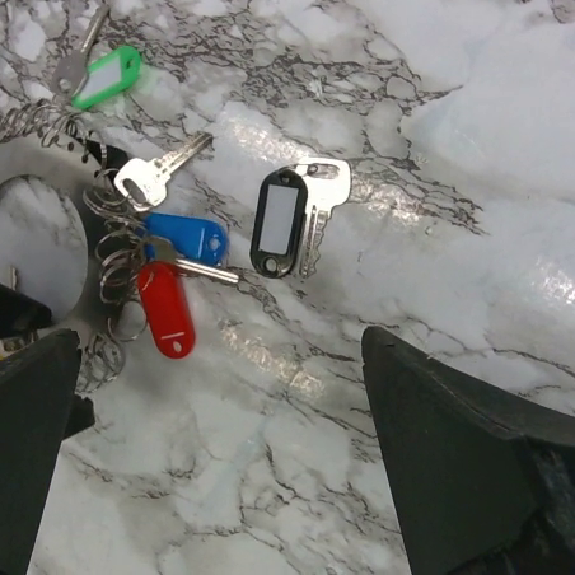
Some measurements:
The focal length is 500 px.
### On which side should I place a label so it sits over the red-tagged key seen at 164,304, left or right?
left

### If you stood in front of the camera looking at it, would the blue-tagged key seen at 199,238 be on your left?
no

